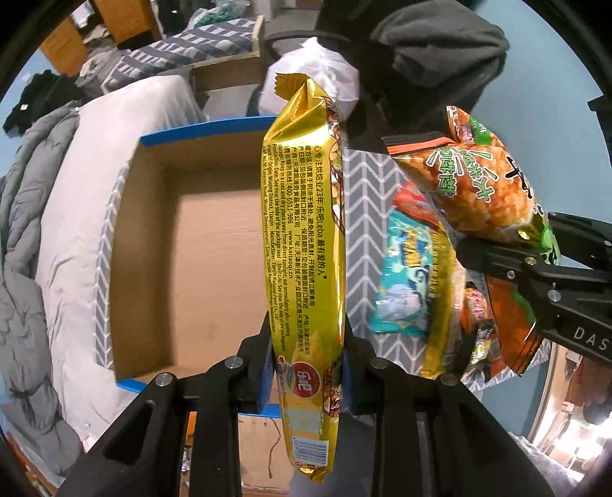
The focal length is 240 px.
Pixel column 394, row 91 nearer to the lens than pixel column 431, row 265?
[a] Yes [b] No
b

What's the distance from my viewpoint to pixel column 328, row 348?
[a] 29.2 cm [b] 15.6 cm [c] 8.3 cm [d] 4.4 cm
c

Tell me how far into the scene pixel column 482, row 355 sits, measured from the camera.
[a] 22.6 cm [b] 13.4 cm
a

